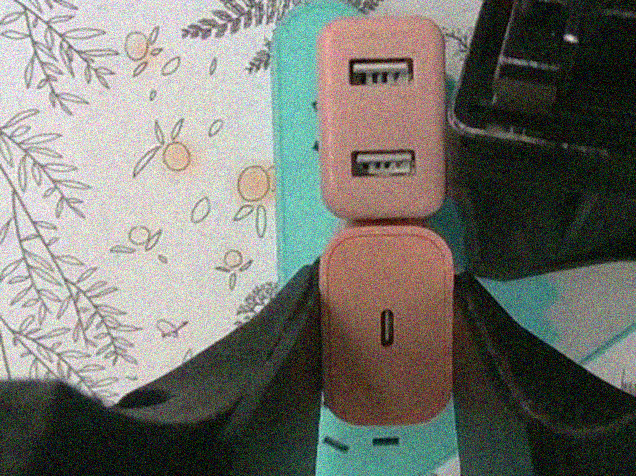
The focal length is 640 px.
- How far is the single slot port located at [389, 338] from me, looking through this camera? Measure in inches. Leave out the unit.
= 5.2
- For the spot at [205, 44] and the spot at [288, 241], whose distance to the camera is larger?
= spot at [205, 44]
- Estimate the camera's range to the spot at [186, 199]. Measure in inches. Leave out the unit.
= 7.9
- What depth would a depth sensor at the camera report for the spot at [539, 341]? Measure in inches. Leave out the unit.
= 3.8
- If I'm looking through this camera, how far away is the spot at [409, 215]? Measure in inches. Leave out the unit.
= 5.0
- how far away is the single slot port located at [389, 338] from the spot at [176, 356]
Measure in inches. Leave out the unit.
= 3.9
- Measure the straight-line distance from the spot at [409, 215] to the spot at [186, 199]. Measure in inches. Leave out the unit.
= 3.7
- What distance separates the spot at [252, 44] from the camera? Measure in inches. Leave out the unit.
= 7.7
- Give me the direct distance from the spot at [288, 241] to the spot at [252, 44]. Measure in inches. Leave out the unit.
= 2.6
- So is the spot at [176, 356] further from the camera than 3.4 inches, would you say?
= Yes
